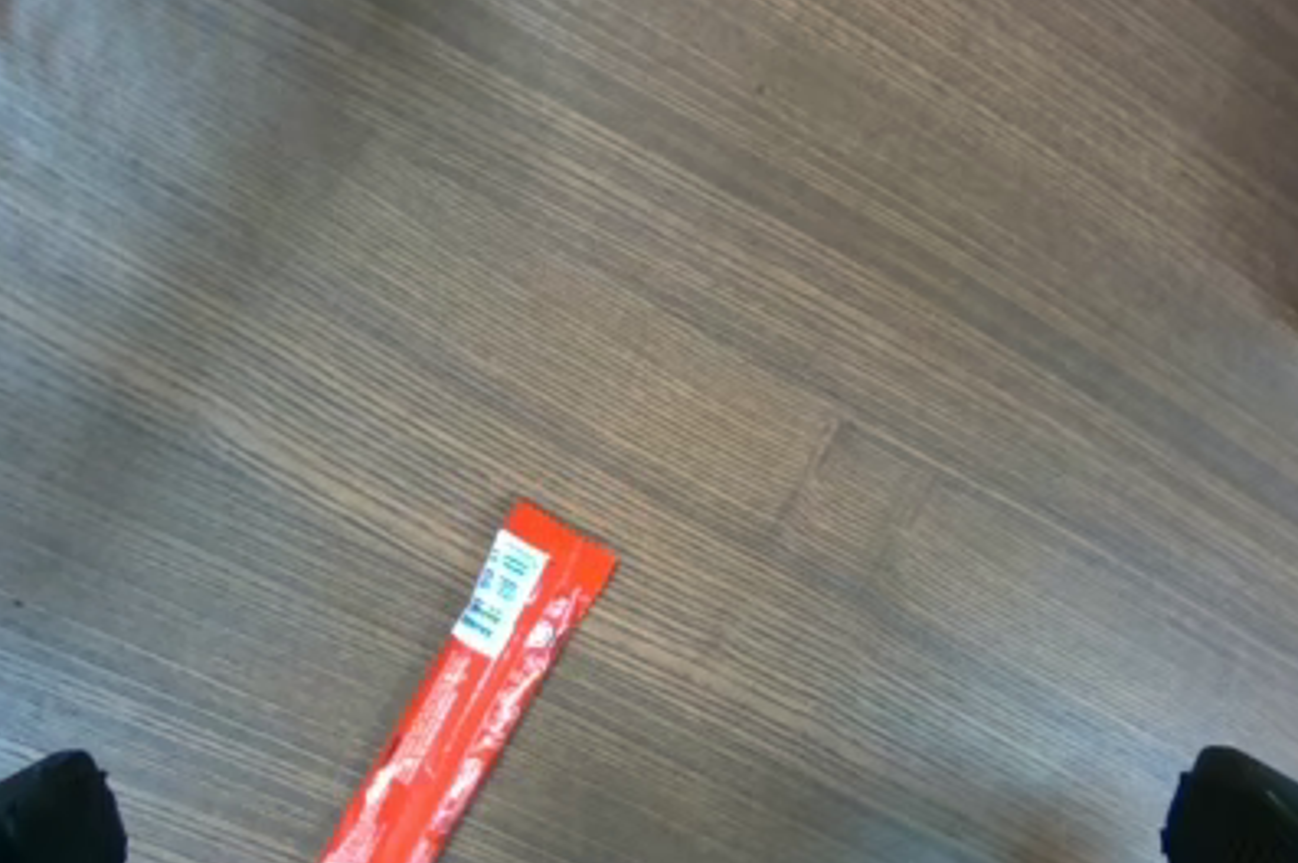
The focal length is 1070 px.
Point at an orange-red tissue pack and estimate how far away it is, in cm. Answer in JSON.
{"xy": [550, 567], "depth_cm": 31.4}
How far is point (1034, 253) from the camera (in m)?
0.35
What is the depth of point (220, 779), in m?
0.29
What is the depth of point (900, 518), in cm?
34.0
